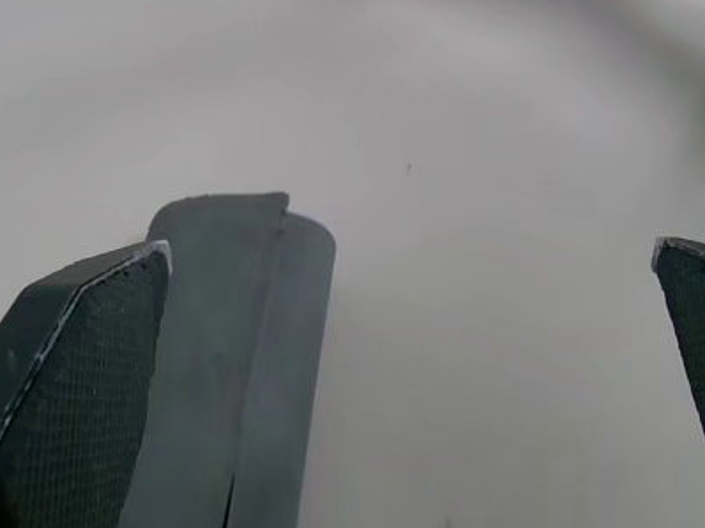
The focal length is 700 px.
What's the distance to the point at (195, 253) from the camera position, in centimeters? Roughly is fine. Number only. -> 21
For this image, determine the depth of the point at (704, 269). Report lengths in centimeters. Roughly is fine. Number only. -> 9
Say the depth of the point at (421, 525). Report lengths in centimeters. Roughly is fine. Number only. -> 20
how far away is the point at (258, 394) from the camera in this shot
Report lengths in centimeters. Roughly is fine. Number only. -> 19
How far is the point at (421, 525) to the point at (432, 80), in centimeters? Roughly is fine. Number only. -> 21
What distance separates the point at (278, 437) from the camera, in centimeters? Roughly is fine. Number only. -> 18
Length of the straight line joining the point at (704, 269) and the point at (195, 253), in centimeters? Roughly is fine. Number only. -> 16
What's farther from the viewpoint: the point at (244, 415) or the point at (432, 80)? -> point at (432, 80)
